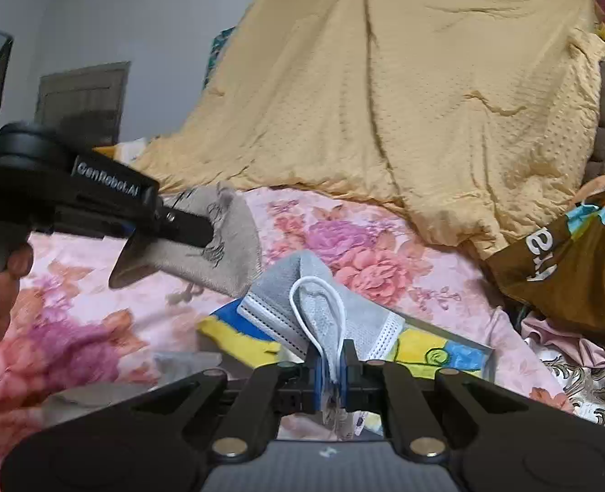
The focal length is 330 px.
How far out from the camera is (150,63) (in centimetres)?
128.8

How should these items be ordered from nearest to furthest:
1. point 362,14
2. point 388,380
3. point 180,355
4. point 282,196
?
point 388,380 < point 180,355 < point 282,196 < point 362,14

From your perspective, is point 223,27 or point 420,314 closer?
point 420,314

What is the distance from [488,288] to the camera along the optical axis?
0.593 m

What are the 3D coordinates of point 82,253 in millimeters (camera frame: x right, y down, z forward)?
(-309, 5, 400)

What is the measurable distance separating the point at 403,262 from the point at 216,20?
1.253m

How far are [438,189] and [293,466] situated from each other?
0.727 meters

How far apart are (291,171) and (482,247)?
45.0cm

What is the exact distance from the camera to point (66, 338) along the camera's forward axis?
0.968ft

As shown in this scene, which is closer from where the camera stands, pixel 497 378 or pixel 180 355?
pixel 180 355

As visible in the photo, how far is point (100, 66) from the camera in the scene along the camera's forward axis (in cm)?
135.9

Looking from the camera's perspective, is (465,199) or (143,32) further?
(143,32)

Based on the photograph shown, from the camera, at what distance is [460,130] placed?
829mm

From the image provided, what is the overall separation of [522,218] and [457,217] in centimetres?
15.3

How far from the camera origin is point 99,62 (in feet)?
4.461

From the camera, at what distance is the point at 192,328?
42.6cm

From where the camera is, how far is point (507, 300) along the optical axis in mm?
568

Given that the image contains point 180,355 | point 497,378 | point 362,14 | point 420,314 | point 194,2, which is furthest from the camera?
point 194,2

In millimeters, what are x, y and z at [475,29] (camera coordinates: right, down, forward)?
(547, -730, 837)

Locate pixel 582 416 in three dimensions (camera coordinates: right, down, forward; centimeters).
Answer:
(33.8, 20.4, 26.2)

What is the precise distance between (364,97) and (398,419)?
3.109 feet

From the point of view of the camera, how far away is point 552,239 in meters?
0.501

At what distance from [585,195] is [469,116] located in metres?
0.437
